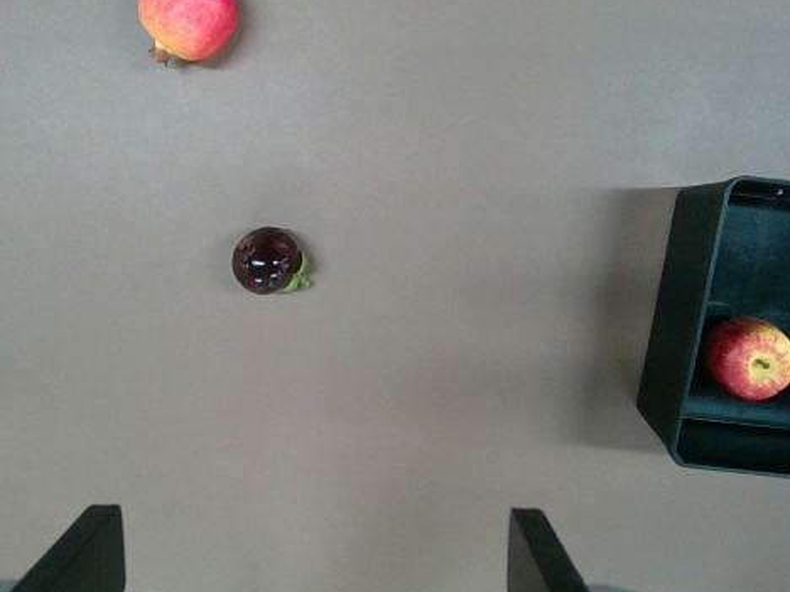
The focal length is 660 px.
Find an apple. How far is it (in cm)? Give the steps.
Location: (752, 358)
Edges: (719, 326), (782, 389)
Apparent size = sqrt((782 - 719)^2 + (389 - 326)^2) = 89 px
Actual size ≈ 7.3 cm
Depth = focal length * actual size / apparent size = 660 * 7.3 / 89 = 54.1 cm
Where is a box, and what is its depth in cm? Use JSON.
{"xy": [681, 322], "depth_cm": 55.5}
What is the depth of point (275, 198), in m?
0.613
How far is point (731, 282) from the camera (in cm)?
61.5
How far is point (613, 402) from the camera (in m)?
0.639
